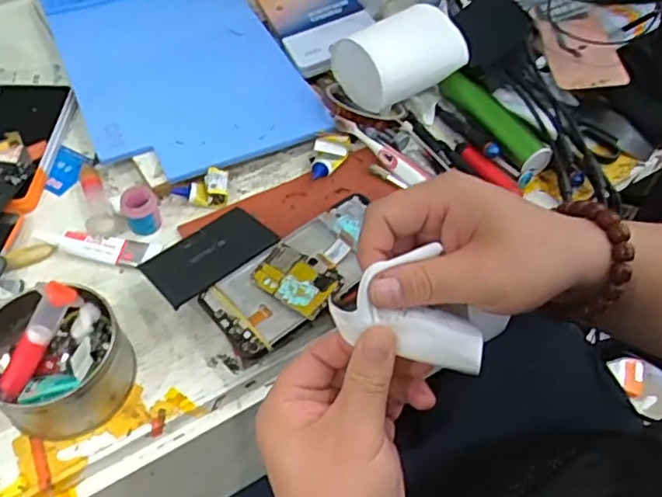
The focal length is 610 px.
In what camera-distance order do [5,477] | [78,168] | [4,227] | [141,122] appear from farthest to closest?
[141,122]
[78,168]
[4,227]
[5,477]

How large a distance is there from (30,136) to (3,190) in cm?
7.9

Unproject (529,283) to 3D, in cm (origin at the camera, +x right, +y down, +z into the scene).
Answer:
(10.7, 1.9, 32.6)

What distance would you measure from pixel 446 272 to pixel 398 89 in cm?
33.6

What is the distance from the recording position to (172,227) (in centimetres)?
55.1

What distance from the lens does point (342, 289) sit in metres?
0.458

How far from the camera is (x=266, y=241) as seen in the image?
492 mm

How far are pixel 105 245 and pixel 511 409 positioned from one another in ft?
1.416

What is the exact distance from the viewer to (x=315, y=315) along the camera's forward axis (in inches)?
17.49

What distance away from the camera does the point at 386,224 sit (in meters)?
0.330

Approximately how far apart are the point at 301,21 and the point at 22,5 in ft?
1.142

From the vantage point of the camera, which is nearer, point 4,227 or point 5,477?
point 5,477

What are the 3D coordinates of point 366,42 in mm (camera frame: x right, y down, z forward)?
(33, -193, 569)

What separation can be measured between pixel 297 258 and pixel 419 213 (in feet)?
0.548

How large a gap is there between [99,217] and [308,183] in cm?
18.8

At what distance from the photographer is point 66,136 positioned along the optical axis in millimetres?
619

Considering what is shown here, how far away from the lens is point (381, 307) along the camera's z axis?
12.83 inches

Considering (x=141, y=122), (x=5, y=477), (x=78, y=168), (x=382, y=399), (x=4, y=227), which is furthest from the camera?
(x=141, y=122)

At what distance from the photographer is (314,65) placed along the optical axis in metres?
0.651

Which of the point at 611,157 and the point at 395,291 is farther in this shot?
the point at 611,157

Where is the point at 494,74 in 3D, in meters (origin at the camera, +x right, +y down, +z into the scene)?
(0.167, -0.178, 0.619)

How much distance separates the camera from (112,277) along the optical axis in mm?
517

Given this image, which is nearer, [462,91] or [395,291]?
[395,291]
